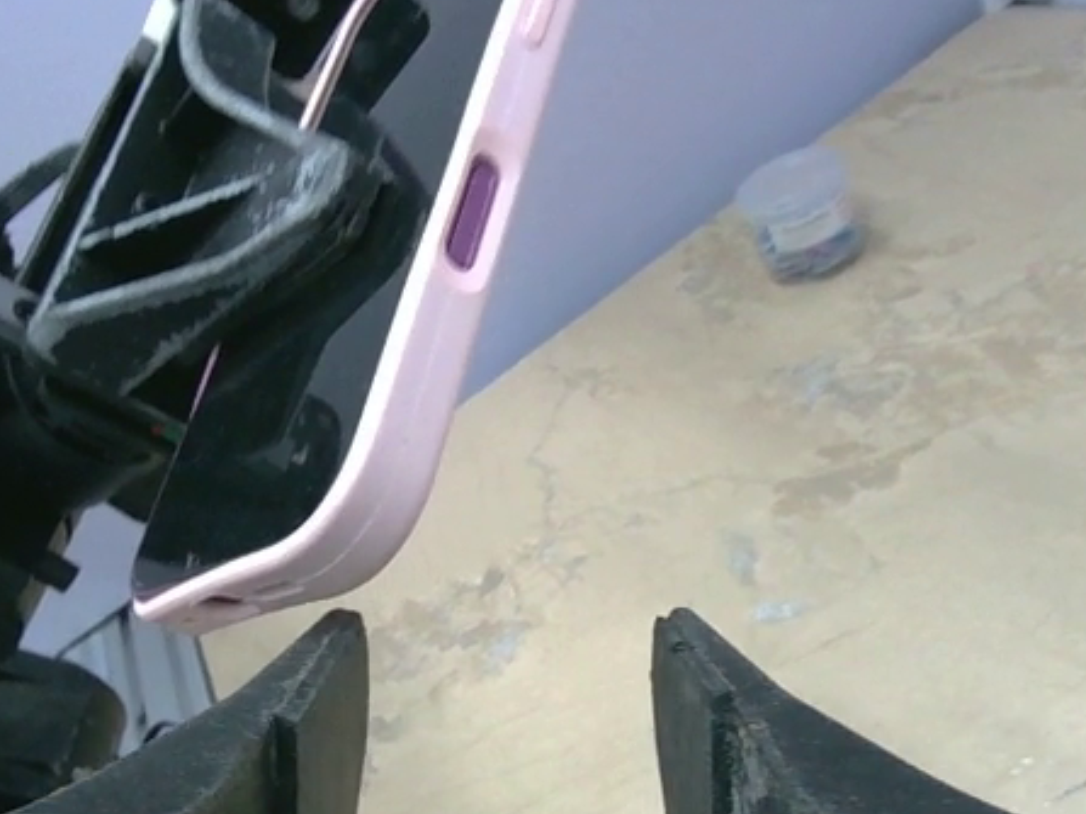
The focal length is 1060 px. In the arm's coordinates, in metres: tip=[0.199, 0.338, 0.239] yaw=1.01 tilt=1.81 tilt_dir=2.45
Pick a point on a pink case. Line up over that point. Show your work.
Pink case: pixel (346, 540)
Going straight down, the gripper lands at: (509, 630)
Offset right in the image ≈ -0.005 m
Offset up in the image ≈ -0.013 m (measured parallel to the ground, though from here the point appears above the landing spot)
Image right, in the arm's axes = (cos(yaw), sin(yaw)) = (cos(1.01), sin(1.01)) = (0.532, 0.847)
Image up, in the arm's axes = (-sin(yaw), cos(yaw)) = (-0.847, 0.532)
Move = offset right * image right + offset up * image up = -0.005 * (0.532, 0.847) + (-0.013) * (-0.847, 0.532) = (0.008, -0.011) m
Goal = tip + move = (0.199, 0.338) + (0.008, -0.011) = (0.207, 0.327) m
Distance to move = sqrt(0.008^2 + (-0.011)^2) = 0.014 m
Lined up before the move (within 0.02 m)? 0.014 < 0.02, so yes
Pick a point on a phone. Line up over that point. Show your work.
Phone: pixel (331, 470)
Going straight down, the gripper lands at: (509, 630)
Offset right in the image ≈ -0.007 m
Offset up in the image ≈ 0.000 m
Image right, in the arm's axes = (cos(yaw), sin(yaw)) = (cos(1.01), sin(1.01)) = (0.532, 0.847)
Image up, in the arm's axes = (-sin(yaw), cos(yaw)) = (-0.847, 0.532)
Move = offset right * image right + offset up * image up = -0.007 * (0.532, 0.847) + 0.000 * (-0.847, 0.532) = (-0.004, -0.006) m
Goal = tip + move = (0.199, 0.338) + (-0.004, -0.006) = (0.195, 0.332) m
Distance to move = sqrt((-0.004)^2 + (-0.006)^2) = 0.007 m
Lined up before the move (within 0.02 m)? 0.007 < 0.02, so yes
